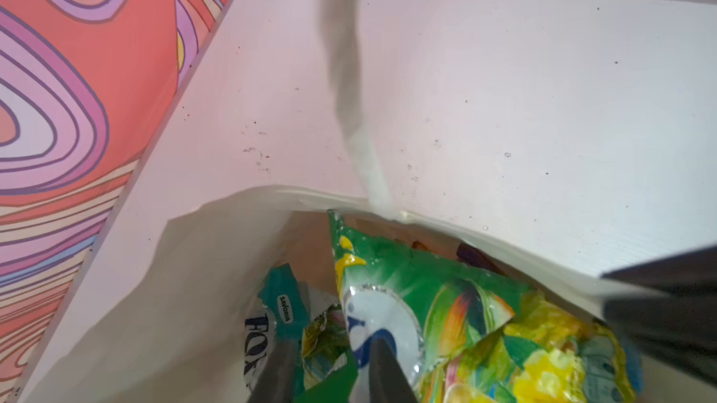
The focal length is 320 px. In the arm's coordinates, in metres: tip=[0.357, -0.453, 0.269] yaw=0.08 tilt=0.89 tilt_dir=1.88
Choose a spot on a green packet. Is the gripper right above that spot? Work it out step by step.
Green packet: pixel (462, 301)
Going straight down, the gripper lands at: (393, 333)
Offset right in the picture ≈ 0.044 m
Offset up in the picture ≈ 0.016 m
Picture right, in the arm's axes = (cos(yaw), sin(yaw)) = (cos(0.08), sin(0.08)) = (0.997, 0.080)
Picture up, in the arm's axes = (-sin(yaw), cos(yaw)) = (-0.080, 0.997)
Move = offset right × picture right + offset up × picture up = 0.044 × (0.997, 0.080) + 0.016 × (-0.080, 0.997) = (0.043, 0.019) m
New position = tip + move = (0.357, -0.453) + (0.043, 0.019) = (0.400, -0.434) m
Distance to move = √(0.043² + 0.019²) = 0.047 m
Lined up (within 0.02 m)? 0.047 ≥ 0.02, so no
